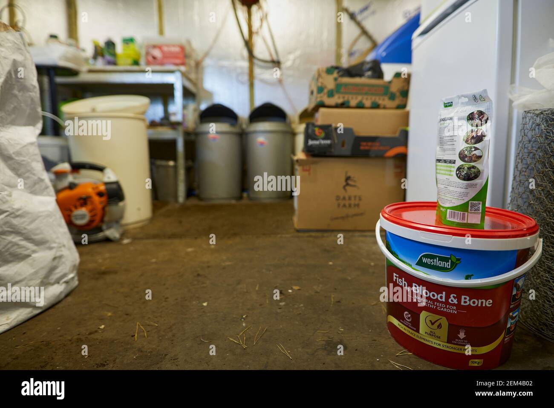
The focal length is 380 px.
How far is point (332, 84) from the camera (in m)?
1.56
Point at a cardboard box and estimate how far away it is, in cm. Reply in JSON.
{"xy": [345, 191], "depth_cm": 159.8}
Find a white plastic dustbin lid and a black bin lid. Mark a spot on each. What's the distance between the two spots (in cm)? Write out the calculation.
White plastic dustbin lid: at (108, 105), depth: about 172.2 cm
Black bin lid: at (218, 115), depth: about 262.9 cm
Difference across the image: about 39.4 cm
Depth difference = 262.9 - 172.2 = 90.7 cm
Total distance = sqrt(difference across the image^2 + depth difference^2) = sqrt(39.4^2 + 90.7^2) = 98.9 cm
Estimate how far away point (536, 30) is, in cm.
87.9
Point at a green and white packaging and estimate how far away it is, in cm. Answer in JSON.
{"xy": [463, 159], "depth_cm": 72.0}
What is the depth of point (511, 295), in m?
0.71
